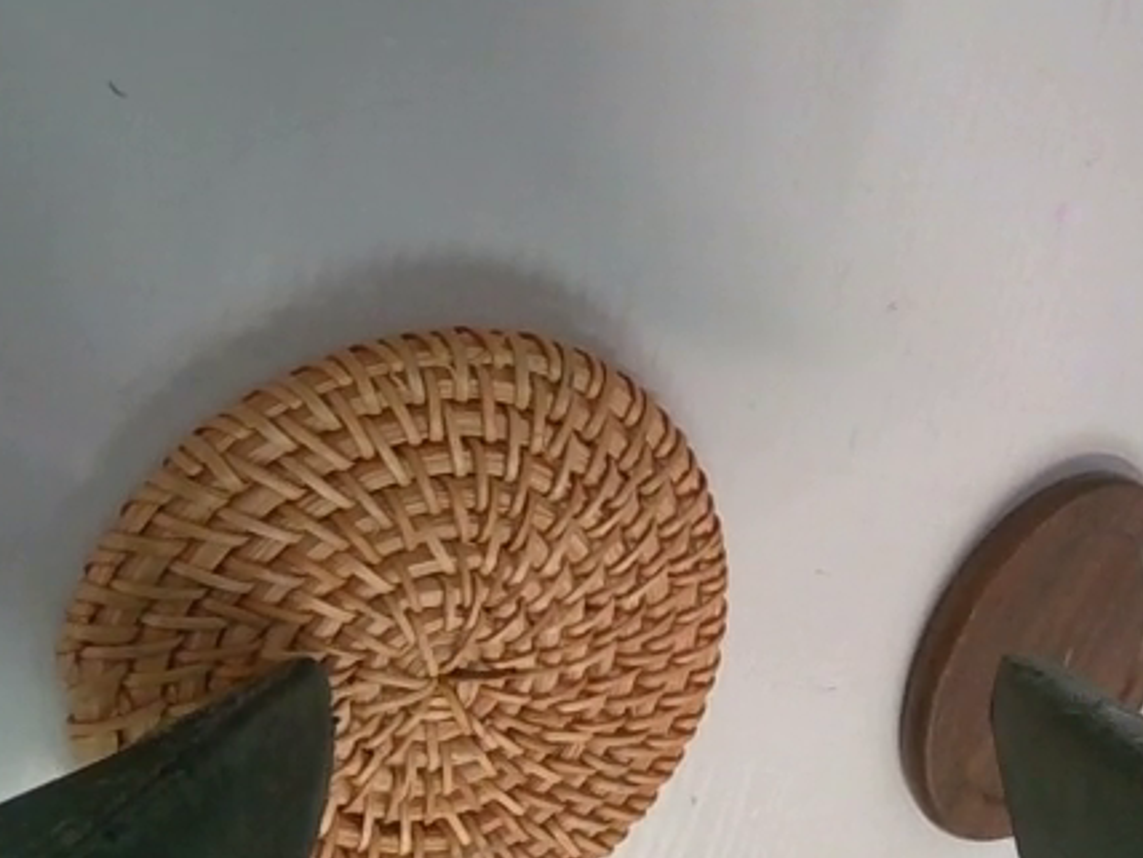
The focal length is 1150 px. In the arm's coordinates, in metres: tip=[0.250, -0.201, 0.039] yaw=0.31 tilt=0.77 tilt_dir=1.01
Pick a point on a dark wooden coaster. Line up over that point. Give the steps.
Dark wooden coaster: pixel (1061, 589)
Where the gripper would land: (555, 612)
Gap right in the image: about 0.128 m
Gap up in the image: about -0.035 m
Image right, in the arm's axes = (cos(yaw), sin(yaw)) = (cos(0.31), sin(0.31)) = (0.952, 0.305)
Image up, in the arm's axes = (-sin(yaw), cos(yaw)) = (-0.305, 0.952)
Move = gap right * image right + gap up * image up = 0.128 * (0.952, 0.305) + (-0.035) * (-0.305, 0.952) = (0.133, 0.006) m
New position = tip + move = (0.250, -0.201) + (0.133, 0.006) = (0.383, -0.195) m
Distance to move = sqrt(0.133^2 + 0.006^2) = 0.133 m
Already lined up (within 0.02 m)? 0.133 >= 0.02, so no
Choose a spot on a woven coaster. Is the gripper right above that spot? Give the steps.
Woven coaster: pixel (433, 522)
Where the gripper would land: (555, 612)
Gap right in the image: about -0.017 m
Gap up in the image: about 0.018 m
Image right, in the arm's axes = (cos(yaw), sin(yaw)) = (cos(0.31), sin(0.31)) = (0.952, 0.305)
Image up, in the arm's axes = (-sin(yaw), cos(yaw)) = (-0.305, 0.952)
Move = gap right * image right + gap up * image up = -0.017 * (0.952, 0.305) + 0.018 * (-0.305, 0.952) = (-0.022, 0.012) m
New position = tip + move = (0.250, -0.201) + (-0.022, 0.012) = (0.228, -0.189) m
Distance to move = sqrt((-0.022)^2 + 0.012^2) = 0.025 m
Lined up (within 0.02 m)? 0.025 >= 0.02, so no
